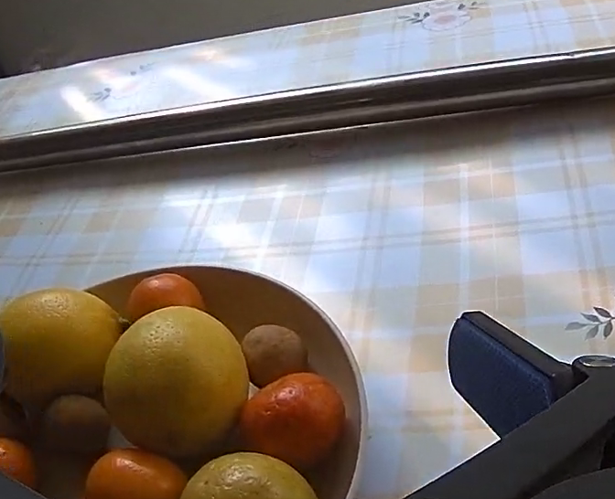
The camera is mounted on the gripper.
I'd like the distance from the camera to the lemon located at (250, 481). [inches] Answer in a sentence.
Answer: The lemon located at (250, 481) has a depth from the camera of 8.3 in.
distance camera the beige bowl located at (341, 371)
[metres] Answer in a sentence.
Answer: Along the camera's viewing axis, the beige bowl located at (341, 371) is 0.263 m out.
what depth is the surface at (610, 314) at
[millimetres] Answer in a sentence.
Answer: The camera is separated from the surface at (610, 314) by 272 mm.
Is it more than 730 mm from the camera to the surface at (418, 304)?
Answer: no
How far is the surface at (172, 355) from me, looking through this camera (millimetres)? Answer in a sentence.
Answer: Looking through the camera, the surface at (172, 355) is about 247 mm away.
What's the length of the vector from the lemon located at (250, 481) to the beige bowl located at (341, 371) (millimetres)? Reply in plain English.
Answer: Straight-line distance, the lemon located at (250, 481) to the beige bowl located at (341, 371): 67 mm.
